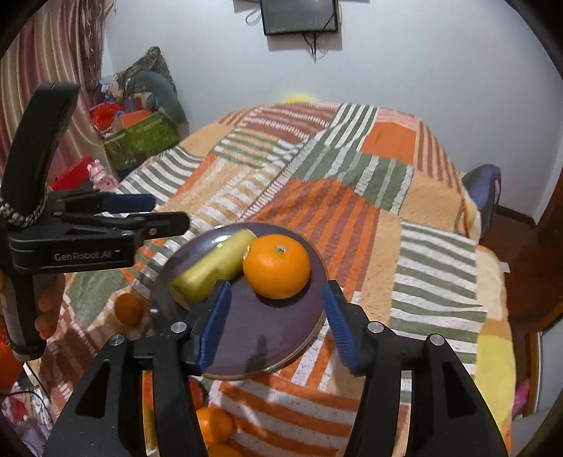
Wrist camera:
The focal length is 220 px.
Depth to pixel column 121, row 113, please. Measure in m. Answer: Approximately 1.069 m
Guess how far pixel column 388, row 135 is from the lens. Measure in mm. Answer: Approximately 413 mm
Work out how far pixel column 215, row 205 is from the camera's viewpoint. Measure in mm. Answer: Approximately 308 mm
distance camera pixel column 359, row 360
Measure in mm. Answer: Approximately 62 mm
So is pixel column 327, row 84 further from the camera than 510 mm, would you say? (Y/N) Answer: Y
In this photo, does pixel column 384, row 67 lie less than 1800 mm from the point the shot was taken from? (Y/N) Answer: Y
